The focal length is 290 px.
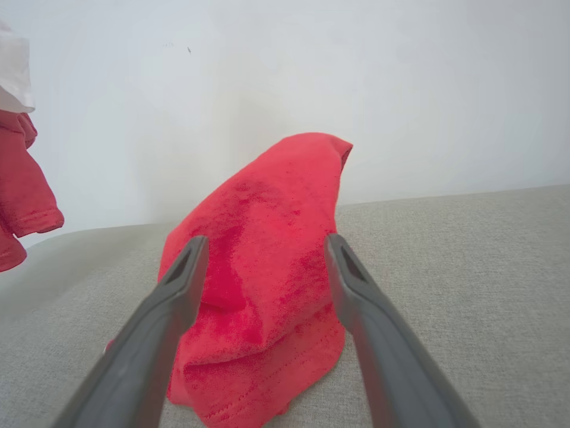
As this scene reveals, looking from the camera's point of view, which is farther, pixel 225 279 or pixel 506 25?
pixel 506 25

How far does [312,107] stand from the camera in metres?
0.501

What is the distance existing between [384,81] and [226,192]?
40.4 cm

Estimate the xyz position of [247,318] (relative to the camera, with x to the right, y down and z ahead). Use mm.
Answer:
(-19, 54, 147)

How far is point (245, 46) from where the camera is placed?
0.483 meters

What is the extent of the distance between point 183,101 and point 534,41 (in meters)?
0.543

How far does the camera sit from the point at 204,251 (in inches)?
4.09

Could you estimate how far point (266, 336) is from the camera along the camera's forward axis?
13.7 centimetres

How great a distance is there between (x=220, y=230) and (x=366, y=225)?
8.41 inches

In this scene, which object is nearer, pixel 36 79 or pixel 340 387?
pixel 340 387

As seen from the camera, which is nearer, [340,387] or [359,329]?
[359,329]

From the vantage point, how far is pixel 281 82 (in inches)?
19.45

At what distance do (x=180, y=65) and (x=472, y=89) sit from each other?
0.471 metres

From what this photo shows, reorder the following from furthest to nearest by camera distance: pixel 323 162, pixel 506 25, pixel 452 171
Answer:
pixel 452 171, pixel 506 25, pixel 323 162

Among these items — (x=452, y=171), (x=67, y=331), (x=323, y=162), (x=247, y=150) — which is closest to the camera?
(x=323, y=162)

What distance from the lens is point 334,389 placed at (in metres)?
0.166

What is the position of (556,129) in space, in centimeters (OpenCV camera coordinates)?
(40.3, -12.5, 43.4)

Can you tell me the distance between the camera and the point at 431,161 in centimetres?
49.4

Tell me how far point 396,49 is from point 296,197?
410 mm

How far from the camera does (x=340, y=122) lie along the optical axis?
500mm

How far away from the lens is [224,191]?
0.156 metres

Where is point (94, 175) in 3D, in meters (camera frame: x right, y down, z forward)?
(-0.442, -0.091, 0.667)

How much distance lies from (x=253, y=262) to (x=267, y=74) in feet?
1.408
